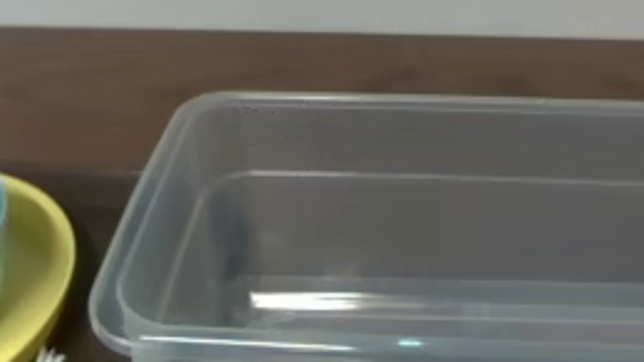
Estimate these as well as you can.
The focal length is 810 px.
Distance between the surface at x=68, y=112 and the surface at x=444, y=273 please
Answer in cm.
Close to 28.0 cm.
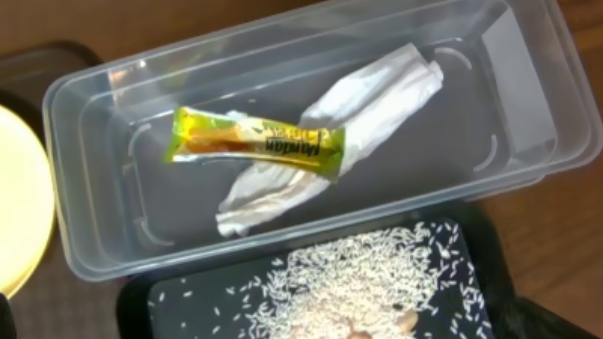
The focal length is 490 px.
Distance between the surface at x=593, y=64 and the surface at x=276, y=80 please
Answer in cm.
Close to 24.2 cm.
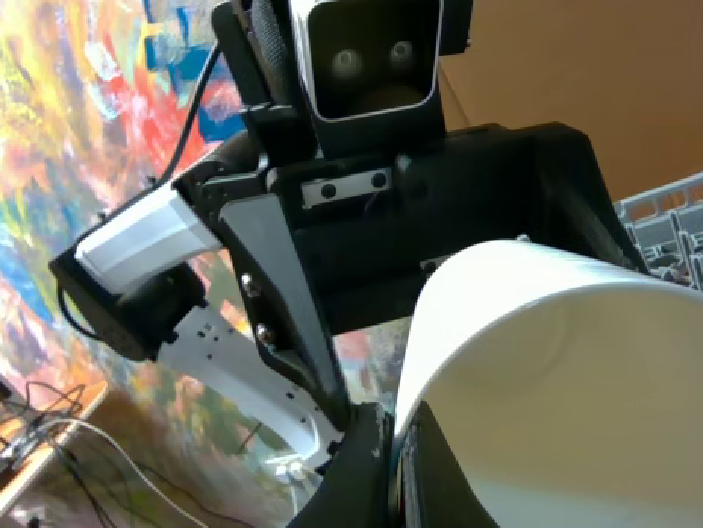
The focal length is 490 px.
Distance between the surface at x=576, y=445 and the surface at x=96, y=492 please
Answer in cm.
Close to 182.5 cm.
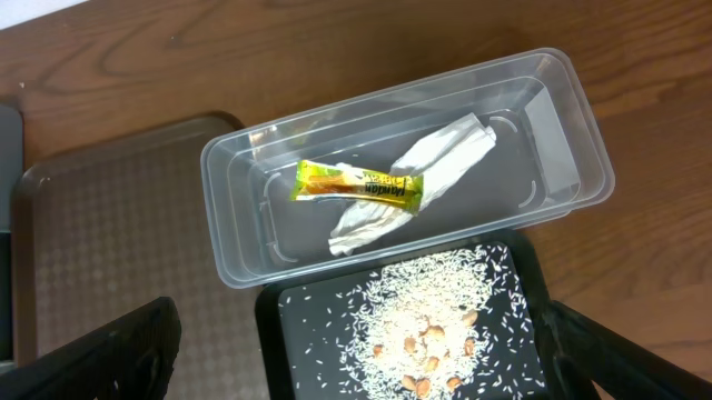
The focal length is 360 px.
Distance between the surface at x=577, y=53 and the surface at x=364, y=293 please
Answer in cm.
Close to 34.4 cm.
